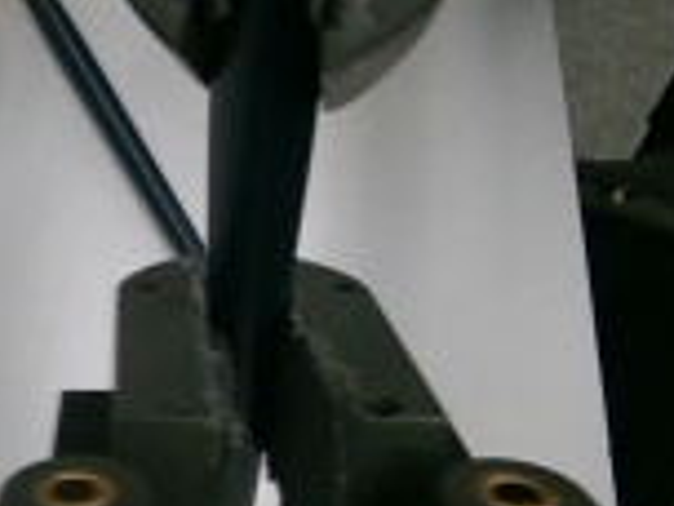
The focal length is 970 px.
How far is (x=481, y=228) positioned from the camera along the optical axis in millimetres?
239

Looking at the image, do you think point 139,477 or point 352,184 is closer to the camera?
point 139,477

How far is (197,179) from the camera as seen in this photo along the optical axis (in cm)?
22.2

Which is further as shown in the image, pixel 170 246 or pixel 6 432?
pixel 170 246

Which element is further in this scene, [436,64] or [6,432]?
[436,64]

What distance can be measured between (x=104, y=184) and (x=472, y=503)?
160 millimetres

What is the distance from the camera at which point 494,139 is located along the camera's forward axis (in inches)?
9.93

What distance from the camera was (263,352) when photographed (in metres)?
0.10

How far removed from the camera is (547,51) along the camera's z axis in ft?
0.89

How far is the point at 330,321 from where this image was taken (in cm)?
9.6

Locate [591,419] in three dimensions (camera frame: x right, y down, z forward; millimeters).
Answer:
(54, 36, 223)

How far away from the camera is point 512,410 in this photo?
0.716 feet

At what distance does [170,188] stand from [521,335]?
3.36 inches

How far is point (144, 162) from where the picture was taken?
21.4cm

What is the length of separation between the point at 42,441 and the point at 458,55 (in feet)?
0.48

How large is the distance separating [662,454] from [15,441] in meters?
0.24

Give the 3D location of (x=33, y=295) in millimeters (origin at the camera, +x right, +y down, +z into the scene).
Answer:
(-65, 9, 197)
